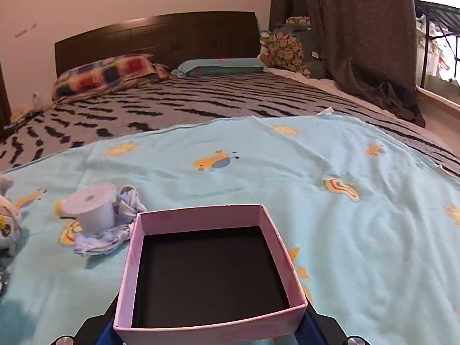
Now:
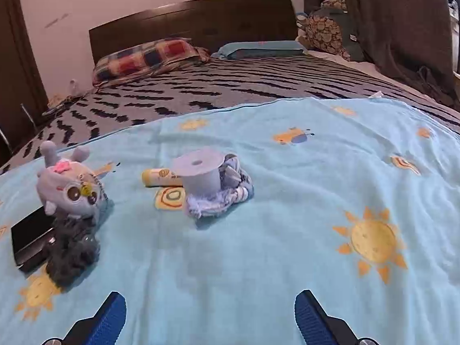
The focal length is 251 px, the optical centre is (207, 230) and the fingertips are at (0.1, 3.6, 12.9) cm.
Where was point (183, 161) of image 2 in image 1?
[76, 197]
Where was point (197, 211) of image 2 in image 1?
[82, 250]
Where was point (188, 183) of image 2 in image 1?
[82, 219]
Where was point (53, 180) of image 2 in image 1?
out of view
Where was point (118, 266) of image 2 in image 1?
[19, 301]
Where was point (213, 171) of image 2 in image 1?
[102, 207]
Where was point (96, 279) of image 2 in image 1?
[0, 312]
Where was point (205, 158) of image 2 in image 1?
[97, 193]
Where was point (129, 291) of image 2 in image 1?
[22, 329]
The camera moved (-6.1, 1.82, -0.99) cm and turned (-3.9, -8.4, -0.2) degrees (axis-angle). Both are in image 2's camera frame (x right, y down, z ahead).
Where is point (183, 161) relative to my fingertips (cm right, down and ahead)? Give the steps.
Same point in image 1: (76, 197)
Lens distortion: too large to triangulate
Depth ≈ 22.0 cm
Right of the camera ≈ -2.2 cm
Down from the camera ≈ -6.2 cm
From the fingertips = (right, down, depth) - fingertips = (-2.2, -6.2, 22.0) - (0.1, 3.6, 12.9) = (-2.3, -9.8, 9.1) cm
Is that point where the fingertips would close? no
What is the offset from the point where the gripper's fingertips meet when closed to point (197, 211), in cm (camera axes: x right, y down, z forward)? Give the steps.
Same point in image 1: (82, 250)
Lens distortion: too large to triangulate
Depth ≈ 19.7 cm
Right of the camera = (x - centre x) * depth / focal length = (197 - 207) * 19.7 / 251 = -0.8 cm
Down from the camera = (y - centre y) * depth / focal length = (211 - 230) * 19.7 / 251 = -1.5 cm
From the fingertips = (right, down, depth) - fingertips = (-0.8, -1.5, 19.7) - (0.1, 3.6, 12.9) = (-0.9, -5.1, 6.8) cm
Is that point where the fingertips would close? no
